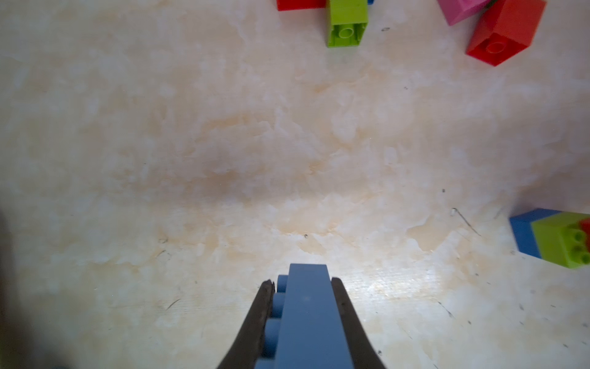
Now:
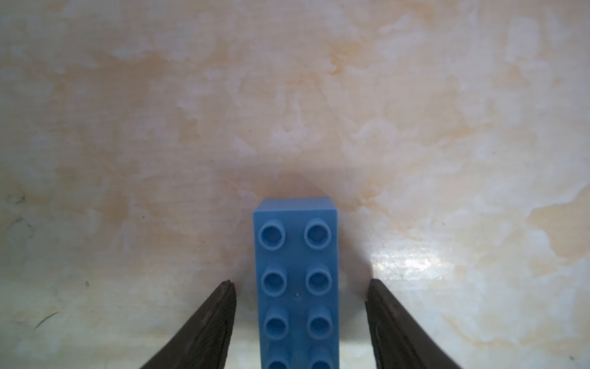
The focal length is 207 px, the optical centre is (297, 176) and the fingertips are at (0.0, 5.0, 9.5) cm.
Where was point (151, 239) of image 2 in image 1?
[229, 256]
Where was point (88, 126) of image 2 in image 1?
[200, 203]
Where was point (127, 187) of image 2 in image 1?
[218, 231]
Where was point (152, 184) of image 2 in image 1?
[230, 229]
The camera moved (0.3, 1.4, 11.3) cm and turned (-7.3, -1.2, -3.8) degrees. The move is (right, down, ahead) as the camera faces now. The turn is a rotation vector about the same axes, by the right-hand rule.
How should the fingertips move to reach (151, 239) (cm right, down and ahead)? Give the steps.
Same point in image 1: (229, 256)
Lens distortion: small
With the camera's turn undone = (229, 256) rotated by (7.3, 1.2, 3.8) degrees = (232, 222)
Parallax in x = 232 - 151 = 81 px
Pixels from centre = 232 - 297 = -65 px
Depth = (focal length · move right - pixels from centre · move ahead) / parallax = (207 · 0.3 - (-65) · 11.3) / 81 = (62.1 - (-734.5)) / 81 = 796.6 / 81 = 9.8 cm
Right of the camera ≈ -7.0 cm
Down from the camera ≈ 2.8 cm
Offset = (right, down, depth) - fingertips = (-7.0, 2.8, 9.8) - (0.0, 5.0, 9.5) = (-7.0, -2.2, 0.3) cm
Is that point where the fingertips would close? no
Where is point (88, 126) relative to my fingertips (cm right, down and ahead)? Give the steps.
Same point in image 1: (200, 203)
Lens distortion: small
With the camera's turn undone = (200, 203) rotated by (7.3, 1.2, 3.8) degrees = (205, 170)
Parallax in x = 205 - 88 = 117 px
Pixels from centre = 205 - 297 = -92 px
Depth = (focal length · move right - pixels from centre · move ahead) / parallax = (207 · 0.3 - (-92) · 11.3) / 117 = (62.1 - (-1039.6)) / 117 = 1101.7 / 117 = 9.4 cm
Right of the camera ≈ -9.5 cm
Down from the camera ≈ -2.1 cm
Offset = (right, down, depth) - fingertips = (-9.5, -2.1, 9.4) - (0.0, 5.0, 9.5) = (-9.5, -7.1, -0.1) cm
Is that point where the fingertips would close? no
